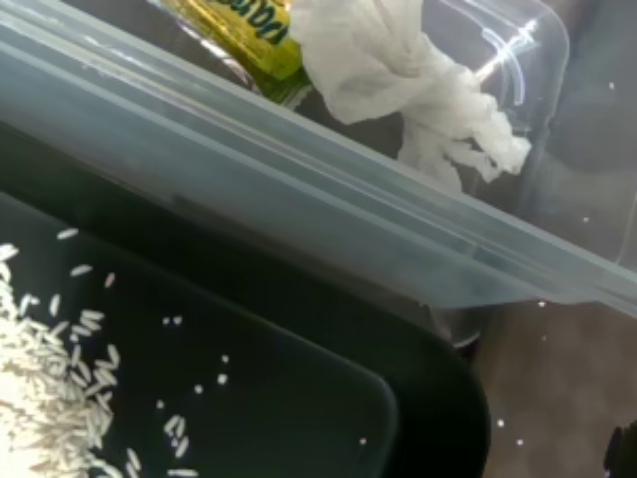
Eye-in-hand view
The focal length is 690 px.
- Distance of pixel (356, 180) relative to pixel (367, 331)? Report lengths in mm.
= 86
- What is the depth value of pixel (176, 178)? Report lengths in mm.
= 170
- What depth would a depth sensor at the camera report for pixel (269, 208)? Report lengths in mm.
= 166
- At what distance from the camera does pixel (578, 309) appear? Report lengths in mm.
= 251
- Please identify which of pixel (356, 180) and pixel (337, 267) is nearest the camera.
= pixel (356, 180)
